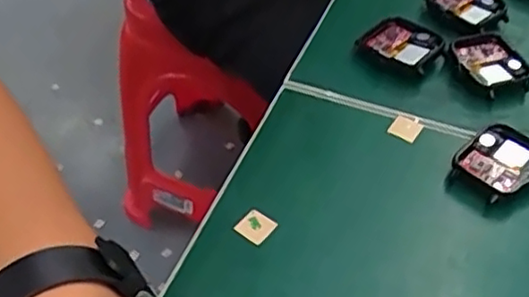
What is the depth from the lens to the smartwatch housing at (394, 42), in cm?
38.2
